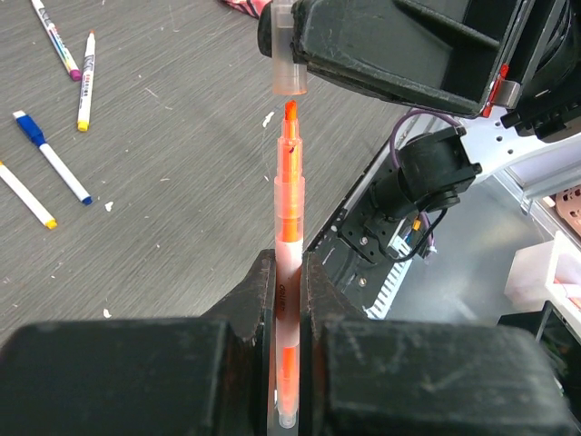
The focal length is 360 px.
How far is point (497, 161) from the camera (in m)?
0.384
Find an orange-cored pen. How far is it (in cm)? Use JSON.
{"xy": [289, 181], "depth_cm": 11.0}
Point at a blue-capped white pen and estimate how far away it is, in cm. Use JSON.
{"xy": [24, 122], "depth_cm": 33.8}
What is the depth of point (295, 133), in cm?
10.6
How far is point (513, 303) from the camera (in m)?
0.571
